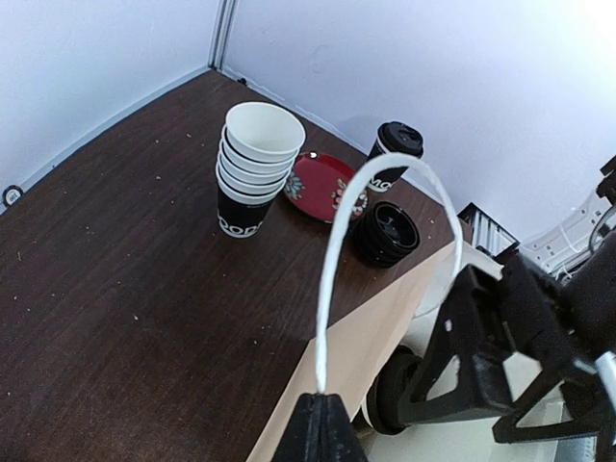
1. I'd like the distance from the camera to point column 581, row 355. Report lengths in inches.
That's 3.3in.
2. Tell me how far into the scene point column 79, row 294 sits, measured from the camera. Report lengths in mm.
330mm, roughly.
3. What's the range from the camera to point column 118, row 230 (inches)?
Its depth is about 15.5in.
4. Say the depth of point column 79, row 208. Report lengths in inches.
About 15.2in.
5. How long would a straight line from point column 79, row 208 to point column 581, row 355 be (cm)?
Around 54.2cm, point to point.
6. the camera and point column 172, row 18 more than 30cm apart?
yes
